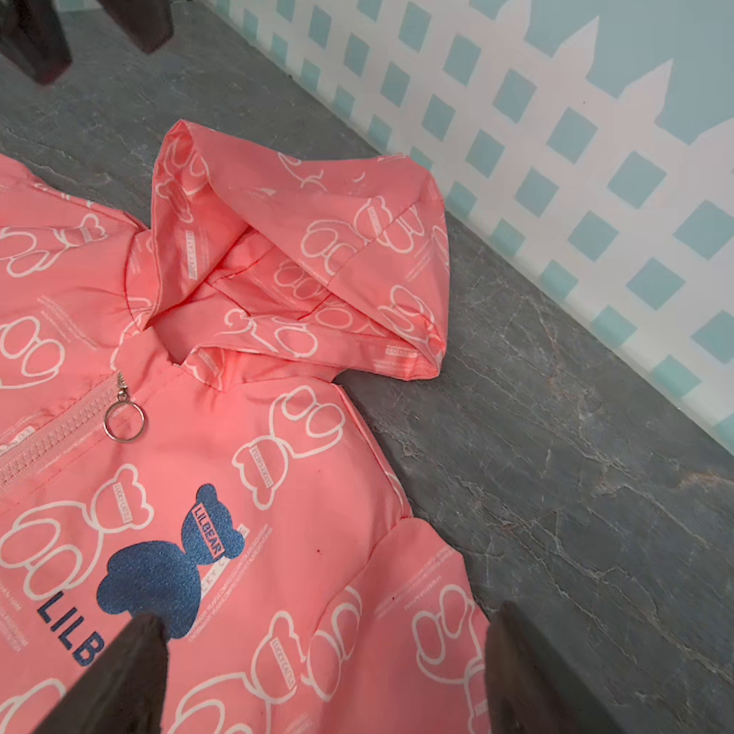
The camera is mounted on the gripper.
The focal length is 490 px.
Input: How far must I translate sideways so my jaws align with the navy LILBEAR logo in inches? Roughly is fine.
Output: 3 inches left, roughly.
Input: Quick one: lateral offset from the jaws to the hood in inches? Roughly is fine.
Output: My estimate is 1 inch left.
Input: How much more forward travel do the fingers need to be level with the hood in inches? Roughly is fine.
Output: Roughly 11 inches.
